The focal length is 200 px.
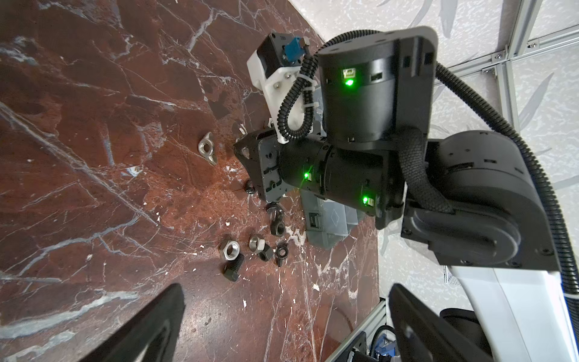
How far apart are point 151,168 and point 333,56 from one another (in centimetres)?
20.7

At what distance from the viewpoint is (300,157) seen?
0.656 feet

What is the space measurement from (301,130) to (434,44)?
117 millimetres

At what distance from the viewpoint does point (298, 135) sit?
20.1 centimetres

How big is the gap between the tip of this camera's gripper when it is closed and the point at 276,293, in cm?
28.2

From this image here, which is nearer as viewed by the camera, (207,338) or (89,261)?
(89,261)

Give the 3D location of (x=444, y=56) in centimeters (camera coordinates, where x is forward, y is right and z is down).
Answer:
(62.1, 47.9, -35.4)

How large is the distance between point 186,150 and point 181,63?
0.100 metres

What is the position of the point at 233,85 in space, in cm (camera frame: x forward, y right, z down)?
(30.3, -8.2, -13.2)

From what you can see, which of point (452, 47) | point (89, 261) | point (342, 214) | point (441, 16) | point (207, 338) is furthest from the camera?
point (452, 47)

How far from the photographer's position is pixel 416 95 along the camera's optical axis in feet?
0.380

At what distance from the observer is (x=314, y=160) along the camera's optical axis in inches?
7.44

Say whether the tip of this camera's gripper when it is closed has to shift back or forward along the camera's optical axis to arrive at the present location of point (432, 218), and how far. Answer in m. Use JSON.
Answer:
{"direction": "forward", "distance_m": 0.030}

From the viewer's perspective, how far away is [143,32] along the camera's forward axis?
22.0cm

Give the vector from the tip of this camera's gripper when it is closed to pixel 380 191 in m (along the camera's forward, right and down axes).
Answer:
(0.059, 0.070, -0.043)

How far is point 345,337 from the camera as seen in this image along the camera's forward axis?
0.514 meters

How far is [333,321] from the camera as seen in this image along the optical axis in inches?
18.72

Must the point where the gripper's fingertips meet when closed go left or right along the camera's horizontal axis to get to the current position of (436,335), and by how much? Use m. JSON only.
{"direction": "right", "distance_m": 0.049}

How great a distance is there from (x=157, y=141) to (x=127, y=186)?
5.3 centimetres

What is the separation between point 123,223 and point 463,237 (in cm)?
27.5

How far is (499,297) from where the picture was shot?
6.10 inches

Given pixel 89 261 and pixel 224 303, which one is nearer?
pixel 89 261

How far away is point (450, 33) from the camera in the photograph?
54.3 cm

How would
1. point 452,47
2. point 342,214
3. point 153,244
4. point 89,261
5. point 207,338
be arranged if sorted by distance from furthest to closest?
point 452,47
point 342,214
point 207,338
point 153,244
point 89,261

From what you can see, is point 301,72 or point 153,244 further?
point 153,244

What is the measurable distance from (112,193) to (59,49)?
0.393ft

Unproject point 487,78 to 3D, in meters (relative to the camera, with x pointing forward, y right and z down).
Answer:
(0.620, 0.609, -0.291)
